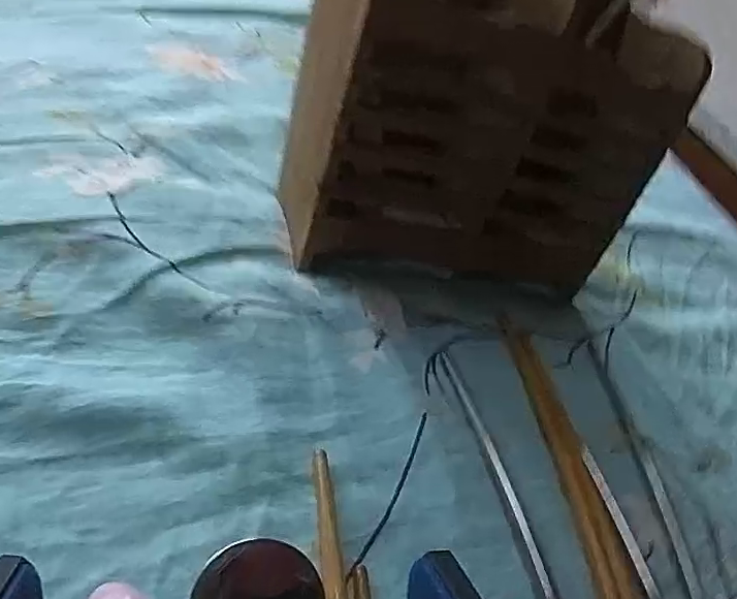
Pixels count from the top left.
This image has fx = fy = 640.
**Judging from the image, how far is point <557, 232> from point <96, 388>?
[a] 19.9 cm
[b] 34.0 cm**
a

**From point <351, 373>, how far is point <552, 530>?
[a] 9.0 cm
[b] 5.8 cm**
a

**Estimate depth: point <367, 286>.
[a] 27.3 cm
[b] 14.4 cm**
a

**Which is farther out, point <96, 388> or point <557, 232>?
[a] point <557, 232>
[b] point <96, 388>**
a

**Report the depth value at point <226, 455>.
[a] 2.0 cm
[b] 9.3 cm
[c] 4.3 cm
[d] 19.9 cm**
d

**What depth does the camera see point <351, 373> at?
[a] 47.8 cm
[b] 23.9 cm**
b

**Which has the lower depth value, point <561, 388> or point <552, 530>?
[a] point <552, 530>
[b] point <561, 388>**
a

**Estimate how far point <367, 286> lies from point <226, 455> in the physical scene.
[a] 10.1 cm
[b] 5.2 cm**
a

